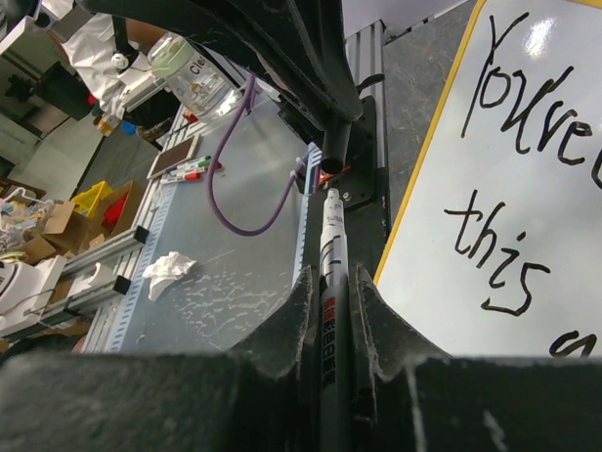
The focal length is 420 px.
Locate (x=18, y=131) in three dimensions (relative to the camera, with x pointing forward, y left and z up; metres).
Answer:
(5.244, 3.279, 1.100)

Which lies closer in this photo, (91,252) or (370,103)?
(370,103)

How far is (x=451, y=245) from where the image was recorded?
289mm

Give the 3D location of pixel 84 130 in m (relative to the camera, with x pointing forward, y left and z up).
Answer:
(4.999, 2.420, 1.074)

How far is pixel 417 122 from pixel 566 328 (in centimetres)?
37.8

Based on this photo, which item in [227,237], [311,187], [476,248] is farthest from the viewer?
[227,237]

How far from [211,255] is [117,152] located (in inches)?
153.39

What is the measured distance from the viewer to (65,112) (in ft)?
17.351

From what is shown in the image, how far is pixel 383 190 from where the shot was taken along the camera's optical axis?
50.5cm

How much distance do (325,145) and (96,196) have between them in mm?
3206

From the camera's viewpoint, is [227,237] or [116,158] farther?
[116,158]

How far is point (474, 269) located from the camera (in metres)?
0.267

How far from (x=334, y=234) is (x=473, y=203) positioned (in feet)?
0.484

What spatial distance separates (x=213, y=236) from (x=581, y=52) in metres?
0.572

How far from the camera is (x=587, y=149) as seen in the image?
0.630 feet

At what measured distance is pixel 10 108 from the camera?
5.257m

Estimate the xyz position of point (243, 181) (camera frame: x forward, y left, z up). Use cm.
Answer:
(72.5, 9.4, 7.5)

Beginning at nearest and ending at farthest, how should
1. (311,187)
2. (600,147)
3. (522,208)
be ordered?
(600,147) < (522,208) < (311,187)

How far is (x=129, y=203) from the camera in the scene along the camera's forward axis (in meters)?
2.813

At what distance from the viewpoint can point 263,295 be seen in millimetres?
536

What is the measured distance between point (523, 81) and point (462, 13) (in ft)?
1.476

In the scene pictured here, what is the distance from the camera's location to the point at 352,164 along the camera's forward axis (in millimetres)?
554

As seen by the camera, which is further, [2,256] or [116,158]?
[116,158]
